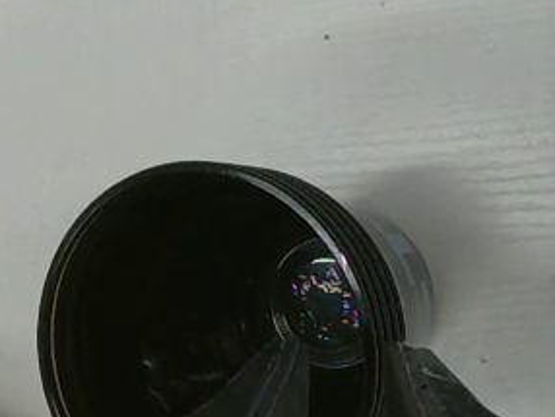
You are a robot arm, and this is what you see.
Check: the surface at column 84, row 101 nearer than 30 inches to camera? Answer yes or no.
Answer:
yes
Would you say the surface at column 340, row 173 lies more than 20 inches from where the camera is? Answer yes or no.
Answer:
no
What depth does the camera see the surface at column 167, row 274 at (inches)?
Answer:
8.2
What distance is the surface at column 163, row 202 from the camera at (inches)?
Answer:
7.8
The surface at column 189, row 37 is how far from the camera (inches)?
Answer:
12.2
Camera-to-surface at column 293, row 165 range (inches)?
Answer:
11.5
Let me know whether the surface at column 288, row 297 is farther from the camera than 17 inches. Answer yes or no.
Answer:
no
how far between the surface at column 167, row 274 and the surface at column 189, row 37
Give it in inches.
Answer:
5.2
